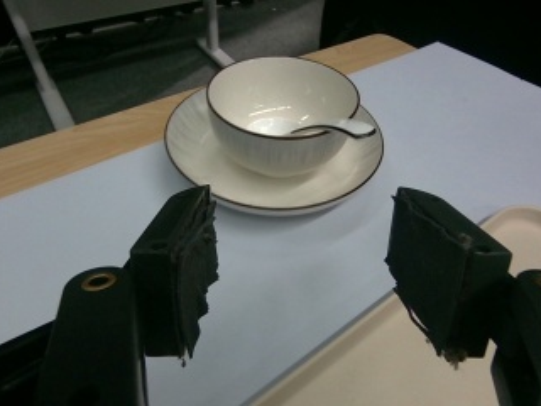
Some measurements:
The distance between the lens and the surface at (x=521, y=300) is 6.6 centimetres.
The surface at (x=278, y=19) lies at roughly 212.8 centimetres from the camera.
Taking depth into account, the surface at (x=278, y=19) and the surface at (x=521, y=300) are 233.0 centimetres apart.
